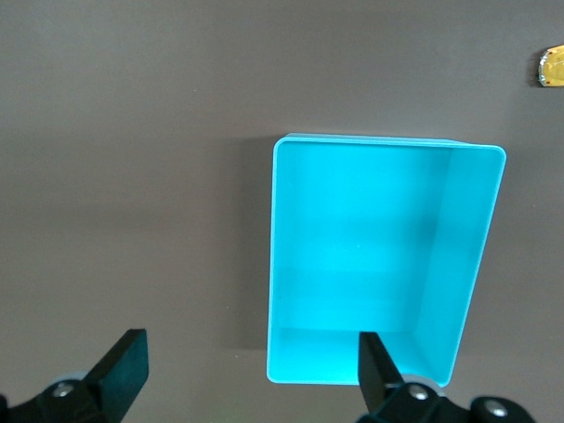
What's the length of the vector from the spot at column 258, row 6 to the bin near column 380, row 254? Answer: Roughly 35.7 centimetres.
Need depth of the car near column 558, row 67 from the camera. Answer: Roughly 41.3 centimetres.
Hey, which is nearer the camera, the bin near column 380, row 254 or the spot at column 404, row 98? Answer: The spot at column 404, row 98.
